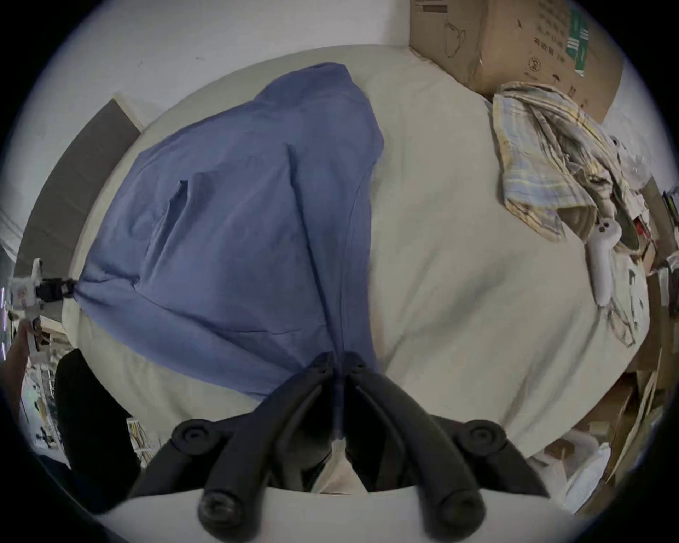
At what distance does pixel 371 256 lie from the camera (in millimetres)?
147

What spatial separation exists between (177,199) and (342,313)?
24.0 cm

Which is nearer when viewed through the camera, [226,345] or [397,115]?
[226,345]

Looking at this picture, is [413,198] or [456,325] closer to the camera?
[456,325]

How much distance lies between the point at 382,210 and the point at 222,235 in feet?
0.481

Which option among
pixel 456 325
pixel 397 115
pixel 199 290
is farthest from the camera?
pixel 397 115

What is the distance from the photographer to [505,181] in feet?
0.489

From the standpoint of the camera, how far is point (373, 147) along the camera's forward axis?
7.15 inches

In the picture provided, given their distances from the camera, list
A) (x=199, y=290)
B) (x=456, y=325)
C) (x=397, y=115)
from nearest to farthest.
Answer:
(x=456, y=325) < (x=199, y=290) < (x=397, y=115)

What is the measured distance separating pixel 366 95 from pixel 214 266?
1.050 ft

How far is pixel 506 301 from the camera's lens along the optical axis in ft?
0.400

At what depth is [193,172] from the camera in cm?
20.8

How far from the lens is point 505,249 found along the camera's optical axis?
0.135m

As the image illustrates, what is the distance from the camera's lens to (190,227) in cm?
17.4

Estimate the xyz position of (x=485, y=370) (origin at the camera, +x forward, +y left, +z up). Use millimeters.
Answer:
(109, -105, -71)

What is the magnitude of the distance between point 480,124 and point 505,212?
0.173m

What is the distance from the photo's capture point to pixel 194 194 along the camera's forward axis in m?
0.177

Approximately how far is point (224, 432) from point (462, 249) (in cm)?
18.1

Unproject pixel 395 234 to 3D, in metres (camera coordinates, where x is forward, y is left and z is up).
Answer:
(0.150, -0.044, 0.029)

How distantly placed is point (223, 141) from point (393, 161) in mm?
238

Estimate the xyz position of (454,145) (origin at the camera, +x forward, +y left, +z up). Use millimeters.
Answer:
(180, -134, 148)

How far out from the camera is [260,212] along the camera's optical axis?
170 mm

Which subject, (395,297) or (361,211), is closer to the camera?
(395,297)
